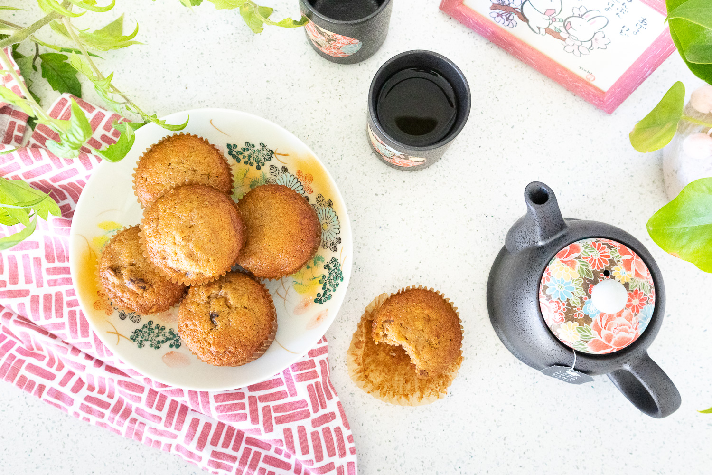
How far is the black teacup @ [416, 108] from me, looking through this camera, in metres?
=> 0.417
In this picture, how far from the camera is the white ceramic plate @ [289, 292], in metres?
=> 0.424
Check whether the teapot lid @ [597, 296] lies at a greater depth than the muffin @ [397, 361].
=> no
What's the as-the-crow-flies distance from the teapot lid @ [597, 296] to the white ceramic plate @ [289, 292], in metres?
=> 0.212
Give me the depth of the muffin paper liner @ [394, 364]. Give it in metres.
=> 0.434
For this image, determine the depth of the spot at [258, 307]. Give it in metres.
=> 0.400
Tell me which of the spot at [368, 254] and the black ceramic teapot @ [581, 301] sits nearer to the lens.
=> black ceramic teapot @ [581, 301]
